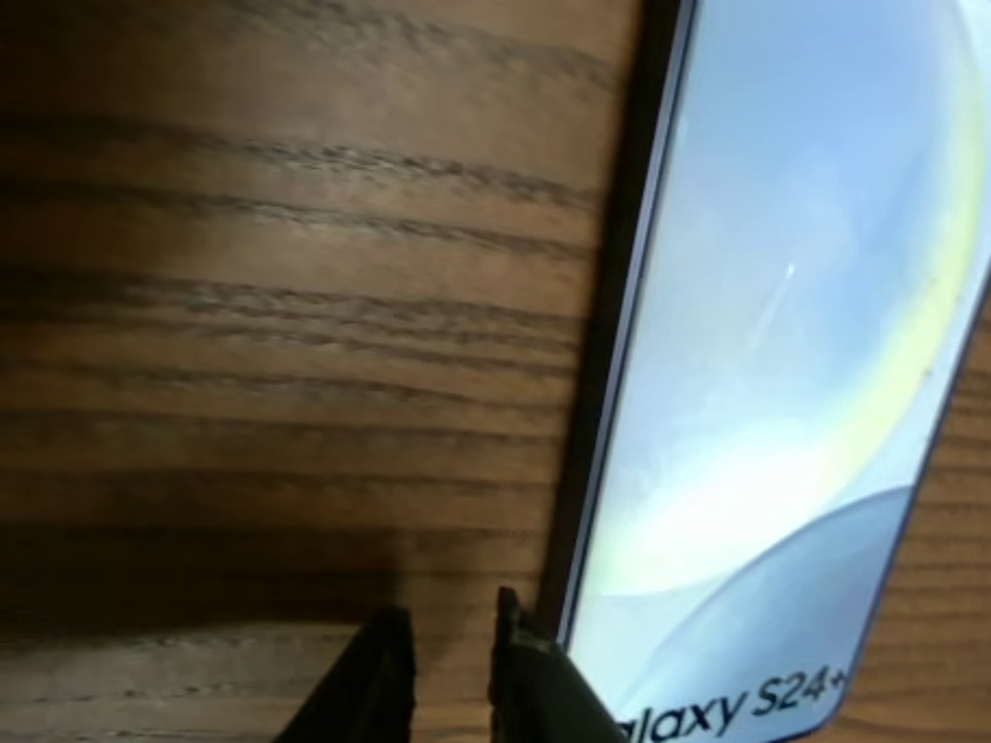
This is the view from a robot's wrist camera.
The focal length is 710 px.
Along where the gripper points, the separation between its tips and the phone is 3.1 cm.
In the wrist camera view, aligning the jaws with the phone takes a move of 5.2 cm right and 6.3 cm up.
